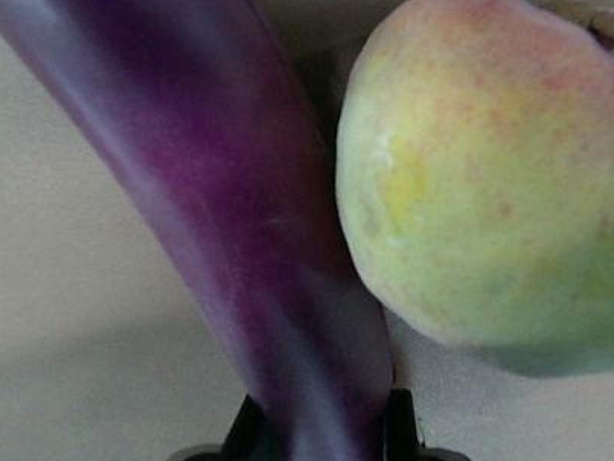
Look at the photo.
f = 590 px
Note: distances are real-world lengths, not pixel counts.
The segment joining the spot at (311, 267) and the spot at (489, 131) has a length of 2 inches.
The spot at (26, 137) sits 5 inches from the camera.
Of the spot at (142, 236) and the spot at (489, 131), the more remote from the camera is the spot at (142, 236).
The depth at the spot at (214, 314) is 5 inches.
The direct distance between the spot at (358, 134) and the spot at (26, 137) works out to 3 inches.
